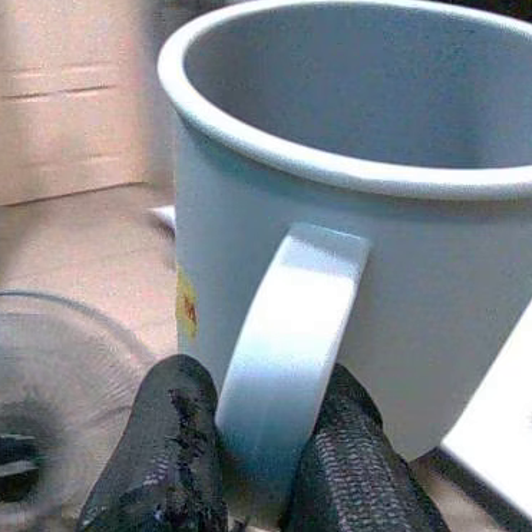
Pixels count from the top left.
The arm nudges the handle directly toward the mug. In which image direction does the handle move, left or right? right
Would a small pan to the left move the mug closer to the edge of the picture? yes
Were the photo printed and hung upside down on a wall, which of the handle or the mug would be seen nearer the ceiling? the handle
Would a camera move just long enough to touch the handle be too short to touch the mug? yes
